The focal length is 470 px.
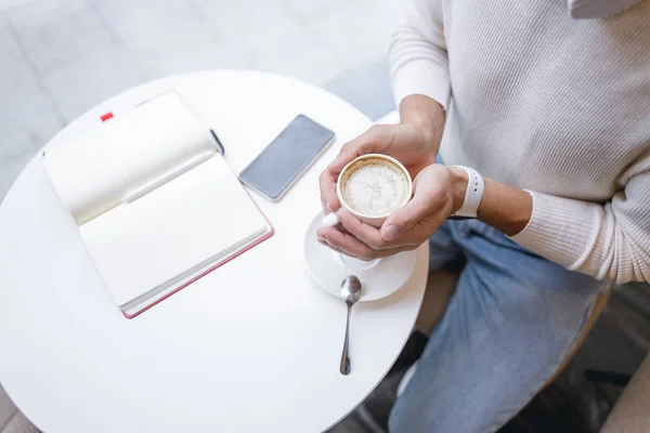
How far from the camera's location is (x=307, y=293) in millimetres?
855

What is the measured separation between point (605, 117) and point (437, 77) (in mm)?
360

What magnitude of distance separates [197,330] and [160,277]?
114mm

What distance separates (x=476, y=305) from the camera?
1.00 metres

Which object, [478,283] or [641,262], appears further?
[478,283]

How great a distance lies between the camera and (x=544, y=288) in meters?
0.96

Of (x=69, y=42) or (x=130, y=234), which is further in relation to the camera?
(x=69, y=42)

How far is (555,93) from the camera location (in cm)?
78

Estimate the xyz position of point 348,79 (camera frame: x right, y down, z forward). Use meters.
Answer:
(0.09, -0.54, 1.86)

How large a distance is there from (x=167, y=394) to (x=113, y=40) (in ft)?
5.37

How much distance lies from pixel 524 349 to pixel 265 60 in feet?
4.78

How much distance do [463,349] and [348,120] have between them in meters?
0.53

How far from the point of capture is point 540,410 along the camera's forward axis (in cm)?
141

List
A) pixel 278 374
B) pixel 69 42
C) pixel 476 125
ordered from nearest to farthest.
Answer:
1. pixel 278 374
2. pixel 476 125
3. pixel 69 42

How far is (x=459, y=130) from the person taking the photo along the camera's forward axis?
1.03m

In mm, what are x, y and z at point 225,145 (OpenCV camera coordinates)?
(-206, -147, 981)

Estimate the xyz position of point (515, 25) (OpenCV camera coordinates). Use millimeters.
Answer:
(310, -312, 771)

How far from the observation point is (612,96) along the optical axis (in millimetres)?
727

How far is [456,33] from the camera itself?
88cm

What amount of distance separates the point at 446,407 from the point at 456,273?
0.31 metres

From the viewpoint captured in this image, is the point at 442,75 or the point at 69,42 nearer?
the point at 442,75

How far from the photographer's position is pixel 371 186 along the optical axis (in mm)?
722

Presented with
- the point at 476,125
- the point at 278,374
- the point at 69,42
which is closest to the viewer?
the point at 278,374
